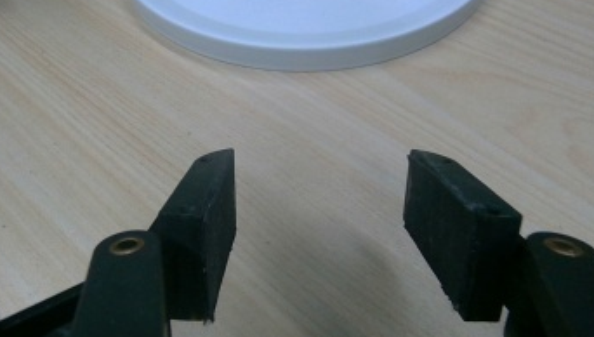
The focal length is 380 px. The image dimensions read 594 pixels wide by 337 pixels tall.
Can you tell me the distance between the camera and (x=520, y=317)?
0.067 m

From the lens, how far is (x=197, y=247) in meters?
0.069

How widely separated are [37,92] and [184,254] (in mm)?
137

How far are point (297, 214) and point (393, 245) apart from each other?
0.033 m

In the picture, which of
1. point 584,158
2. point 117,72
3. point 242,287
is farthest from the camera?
point 117,72

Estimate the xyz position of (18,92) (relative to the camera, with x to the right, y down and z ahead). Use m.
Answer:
(-0.121, -0.033, 0.159)

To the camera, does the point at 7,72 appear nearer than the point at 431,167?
No

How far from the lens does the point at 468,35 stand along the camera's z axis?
6.86 inches

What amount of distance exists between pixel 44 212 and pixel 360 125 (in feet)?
0.393

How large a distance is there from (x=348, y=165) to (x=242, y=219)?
4.3cm

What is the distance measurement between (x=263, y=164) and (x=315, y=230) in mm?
32

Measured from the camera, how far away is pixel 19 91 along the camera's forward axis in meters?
0.160

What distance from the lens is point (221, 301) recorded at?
0.382 ft

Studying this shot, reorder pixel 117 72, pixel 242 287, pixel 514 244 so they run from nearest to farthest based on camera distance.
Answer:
pixel 514 244 → pixel 242 287 → pixel 117 72

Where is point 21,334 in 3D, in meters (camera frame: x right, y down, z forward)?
(-0.043, 0.026, 0.059)

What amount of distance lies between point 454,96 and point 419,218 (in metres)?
0.085

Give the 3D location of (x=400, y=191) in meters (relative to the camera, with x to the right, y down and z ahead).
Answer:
(0.036, 0.008, 0.134)

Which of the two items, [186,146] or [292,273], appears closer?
[292,273]

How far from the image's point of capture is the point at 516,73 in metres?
0.162

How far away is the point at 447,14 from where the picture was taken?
16.3 cm

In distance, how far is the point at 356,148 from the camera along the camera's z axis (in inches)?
5.65

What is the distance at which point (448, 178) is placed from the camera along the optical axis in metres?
0.080

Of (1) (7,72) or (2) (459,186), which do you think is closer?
(2) (459,186)
